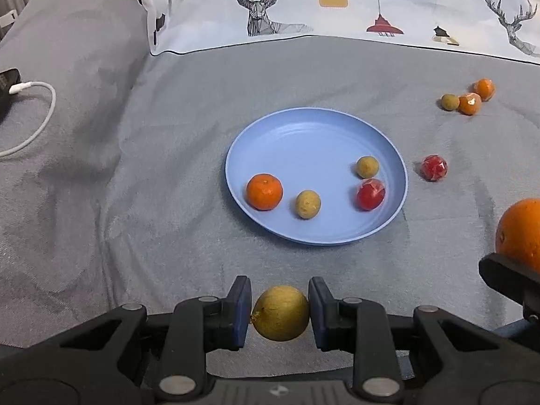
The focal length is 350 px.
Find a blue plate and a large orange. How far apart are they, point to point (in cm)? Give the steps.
Blue plate: at (291, 132), depth: about 43.1 cm
Large orange: at (531, 236), depth: about 11.7 cm
Gap across the image: about 13.6 cm
Depth gap = 43.1 - 11.7 = 31.4 cm
Total distance = sqrt(gap across the image^2 + depth gap^2) = sqrt(13.6^2 + 31.4^2) = 34.2 cm
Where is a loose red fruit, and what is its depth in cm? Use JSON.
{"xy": [434, 168], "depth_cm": 38.5}
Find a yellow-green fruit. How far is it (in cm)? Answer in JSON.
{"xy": [448, 102], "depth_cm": 47.9}
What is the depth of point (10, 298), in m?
0.18
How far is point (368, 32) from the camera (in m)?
0.63
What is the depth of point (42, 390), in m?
0.05
